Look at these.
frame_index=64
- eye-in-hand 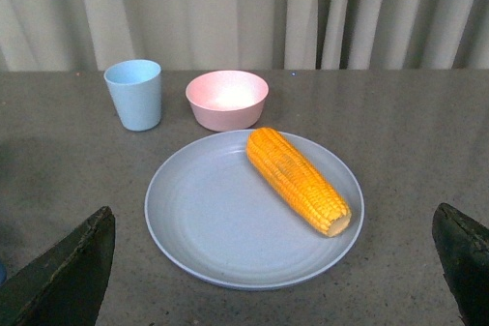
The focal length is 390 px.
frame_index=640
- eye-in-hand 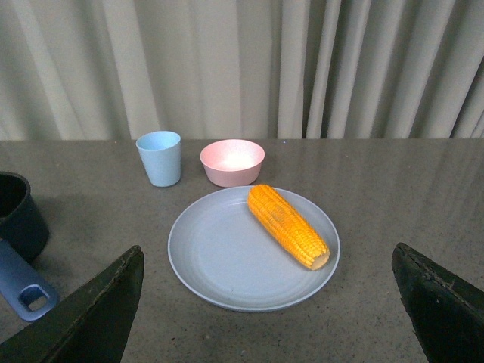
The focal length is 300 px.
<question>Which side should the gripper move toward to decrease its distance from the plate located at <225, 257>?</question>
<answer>left</answer>
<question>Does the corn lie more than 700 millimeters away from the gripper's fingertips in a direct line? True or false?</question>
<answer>false</answer>
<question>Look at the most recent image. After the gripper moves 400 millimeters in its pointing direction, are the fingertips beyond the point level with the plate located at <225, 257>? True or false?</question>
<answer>true</answer>
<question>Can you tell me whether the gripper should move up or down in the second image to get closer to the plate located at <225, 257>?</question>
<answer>down</answer>
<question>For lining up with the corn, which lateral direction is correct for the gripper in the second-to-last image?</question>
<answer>right</answer>
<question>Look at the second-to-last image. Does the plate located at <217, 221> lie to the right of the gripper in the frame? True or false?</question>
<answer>false</answer>
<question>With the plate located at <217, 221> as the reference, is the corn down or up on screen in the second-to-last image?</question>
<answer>up</answer>
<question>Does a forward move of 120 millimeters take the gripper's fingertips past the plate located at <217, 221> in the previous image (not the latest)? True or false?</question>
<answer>false</answer>
